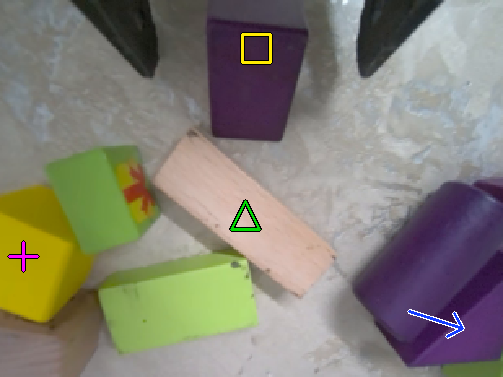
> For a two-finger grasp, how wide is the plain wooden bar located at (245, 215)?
Maybe 1.0 inches.
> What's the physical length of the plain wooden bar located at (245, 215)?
My estimate is 2.9 inches.
